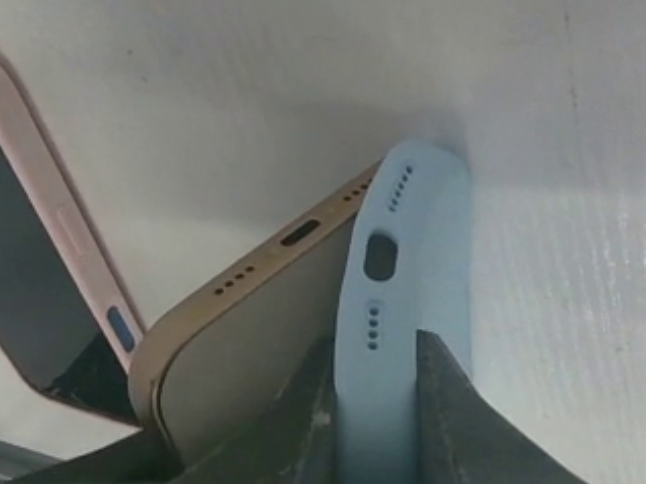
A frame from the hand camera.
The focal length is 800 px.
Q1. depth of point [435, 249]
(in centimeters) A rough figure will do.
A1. 16

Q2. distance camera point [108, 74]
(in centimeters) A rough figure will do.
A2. 20

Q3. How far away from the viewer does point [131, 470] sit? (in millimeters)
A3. 139

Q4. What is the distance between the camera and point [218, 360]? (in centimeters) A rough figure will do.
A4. 14

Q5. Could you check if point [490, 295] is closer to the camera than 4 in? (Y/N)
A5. N.

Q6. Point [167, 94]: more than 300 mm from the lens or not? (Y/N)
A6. N.

